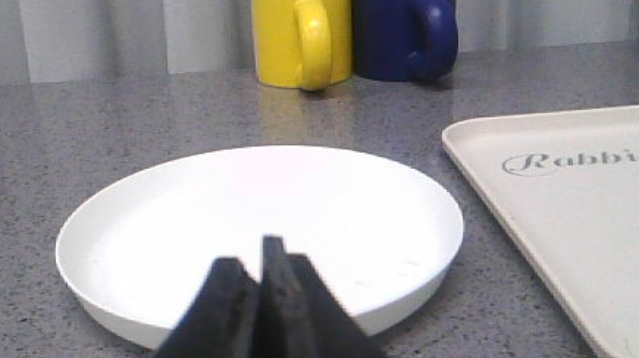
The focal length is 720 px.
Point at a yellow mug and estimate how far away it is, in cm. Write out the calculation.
Position in the image: (300, 16)
Edges: (254, 36), (349, 34)
Size in pixels = √((349 − 254)² + (36 − 34)²) = 95 px
Physical size ≈ 8.2 cm
Distance = focal length × physical size ÷ size in pixels = 720 × 8.2 ÷ 95 = 62.1 cm
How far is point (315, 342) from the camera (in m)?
0.09
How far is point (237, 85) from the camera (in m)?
0.65
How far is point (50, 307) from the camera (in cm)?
31.5
